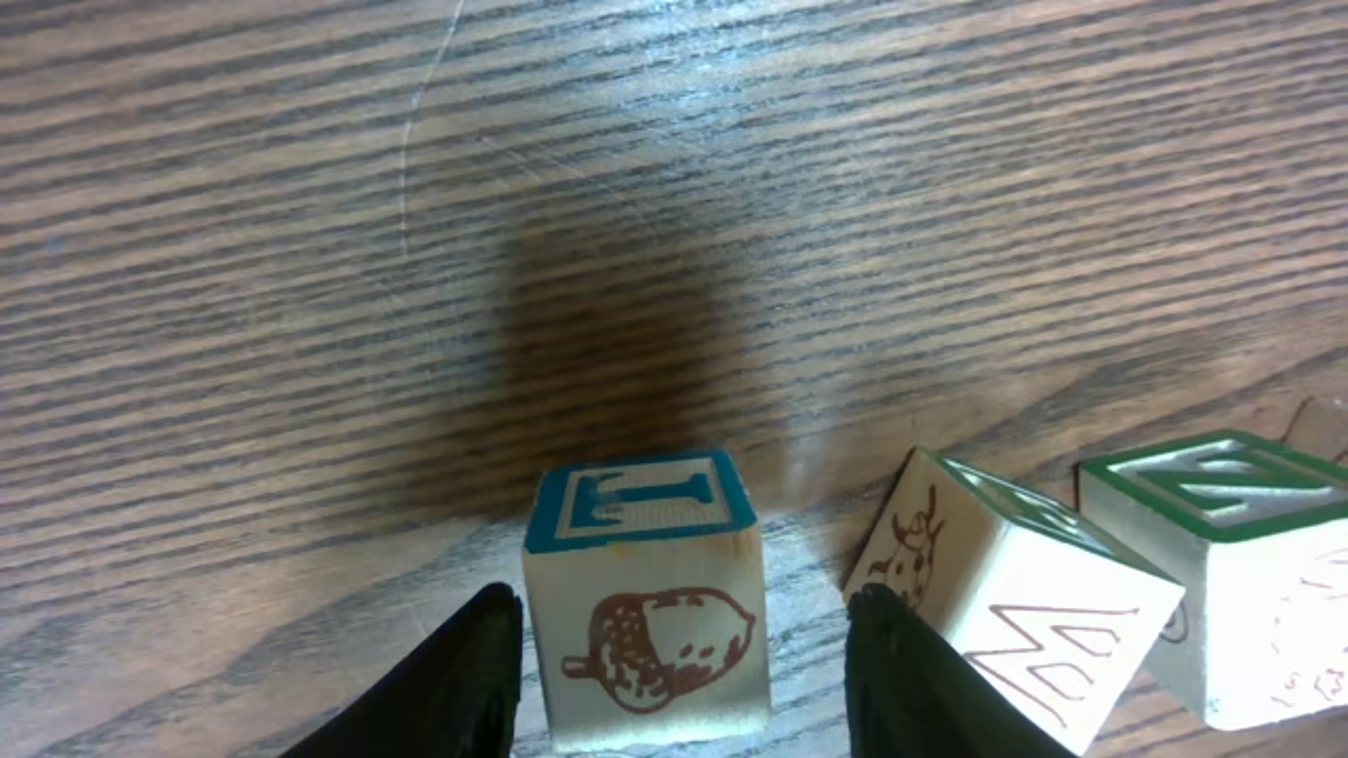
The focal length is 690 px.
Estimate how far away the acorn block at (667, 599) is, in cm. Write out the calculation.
True span ≈ 2.9 cm
Endpoints: (531, 617), (763, 587)
Span in the image = √((763 - 531)² + (617 - 587)²) = 234 px
Depth = focal length × true span / span in the image = 690 × 2.9 / 234 = 8.6 cm
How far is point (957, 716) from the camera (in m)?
0.062
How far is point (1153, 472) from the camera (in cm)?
11.0
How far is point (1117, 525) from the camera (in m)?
0.108
